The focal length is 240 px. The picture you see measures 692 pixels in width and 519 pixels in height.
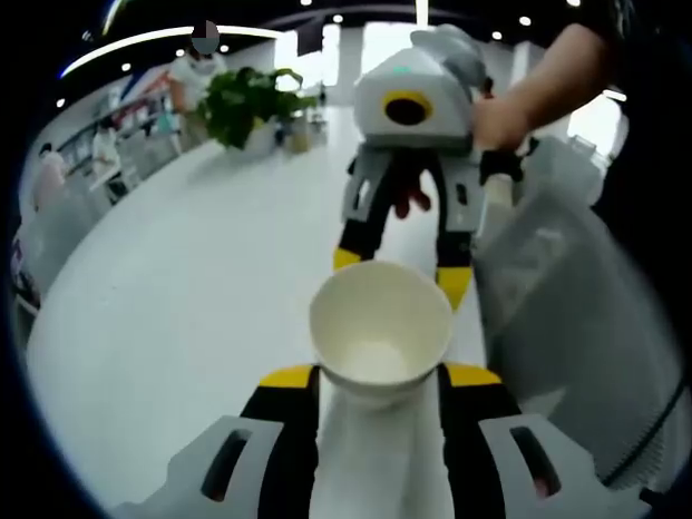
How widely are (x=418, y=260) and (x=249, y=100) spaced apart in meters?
0.576

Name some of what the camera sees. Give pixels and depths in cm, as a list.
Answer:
- cup [380,325]: 14.9 cm

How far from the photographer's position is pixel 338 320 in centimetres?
13.8

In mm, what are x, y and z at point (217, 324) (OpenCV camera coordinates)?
(-151, 73, 240)

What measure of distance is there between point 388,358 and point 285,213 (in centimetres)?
33.0

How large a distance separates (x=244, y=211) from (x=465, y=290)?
41.0 centimetres

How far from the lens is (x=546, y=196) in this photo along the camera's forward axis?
20.1 centimetres

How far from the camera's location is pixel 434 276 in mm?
281

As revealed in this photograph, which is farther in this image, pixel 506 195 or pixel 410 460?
pixel 506 195

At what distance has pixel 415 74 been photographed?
0.092m

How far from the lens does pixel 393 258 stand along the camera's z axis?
12.14 inches

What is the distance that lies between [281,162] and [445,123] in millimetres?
589

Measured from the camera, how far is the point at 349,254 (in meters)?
0.166

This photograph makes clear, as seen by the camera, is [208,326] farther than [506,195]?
No

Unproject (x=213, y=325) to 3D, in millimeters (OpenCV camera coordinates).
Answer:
(-157, 75, 238)

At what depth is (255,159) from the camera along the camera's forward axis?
65.5cm

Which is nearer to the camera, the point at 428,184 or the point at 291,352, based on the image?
the point at 291,352

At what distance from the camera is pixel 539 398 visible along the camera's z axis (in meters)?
0.139
